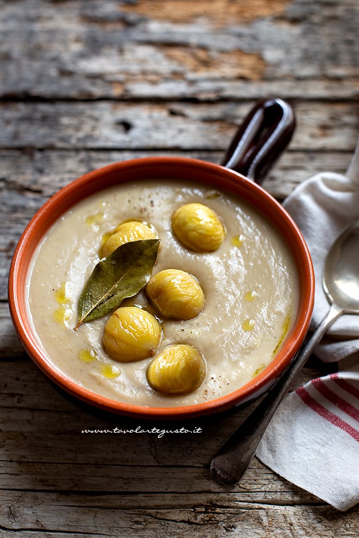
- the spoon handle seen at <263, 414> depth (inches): 18.2
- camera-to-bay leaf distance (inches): 18.4
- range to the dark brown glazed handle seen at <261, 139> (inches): 20.9
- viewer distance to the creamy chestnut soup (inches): 18.7
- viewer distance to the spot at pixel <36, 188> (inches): 22.6
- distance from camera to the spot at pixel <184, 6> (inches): 26.6
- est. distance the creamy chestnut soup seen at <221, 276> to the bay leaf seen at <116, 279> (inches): 2.3
